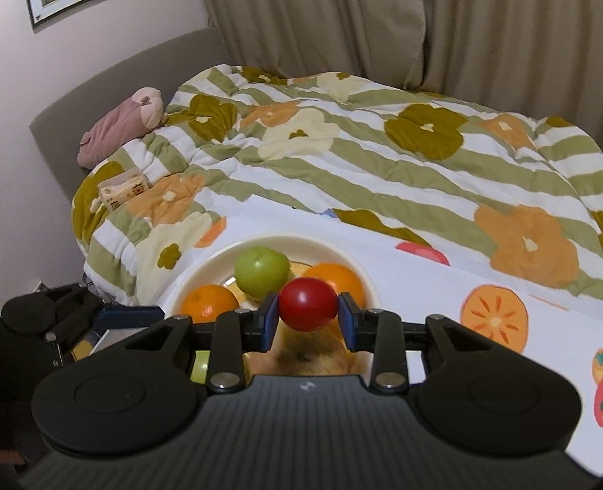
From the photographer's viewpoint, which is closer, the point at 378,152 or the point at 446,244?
the point at 446,244

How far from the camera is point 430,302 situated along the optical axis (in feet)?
0.833

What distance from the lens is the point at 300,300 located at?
0.133 m

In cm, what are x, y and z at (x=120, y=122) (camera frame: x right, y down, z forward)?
(-68.0, -39.9, 81.1)

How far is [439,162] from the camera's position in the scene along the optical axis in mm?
685

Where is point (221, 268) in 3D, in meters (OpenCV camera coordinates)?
(-0.091, 0.040, 0.293)

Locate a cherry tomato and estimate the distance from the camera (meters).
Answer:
[307,303], 0.132 meters

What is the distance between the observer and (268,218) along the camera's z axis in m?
0.371

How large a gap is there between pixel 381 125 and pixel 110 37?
4.079ft

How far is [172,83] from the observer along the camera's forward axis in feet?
3.518

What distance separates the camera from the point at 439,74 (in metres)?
0.924

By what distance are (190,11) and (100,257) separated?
1.379 m

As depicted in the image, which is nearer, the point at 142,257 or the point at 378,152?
the point at 142,257

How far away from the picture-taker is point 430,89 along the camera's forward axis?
980mm

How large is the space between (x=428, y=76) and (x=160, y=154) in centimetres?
105.9

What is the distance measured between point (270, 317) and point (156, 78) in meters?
1.324

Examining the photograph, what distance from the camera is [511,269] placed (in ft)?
1.433
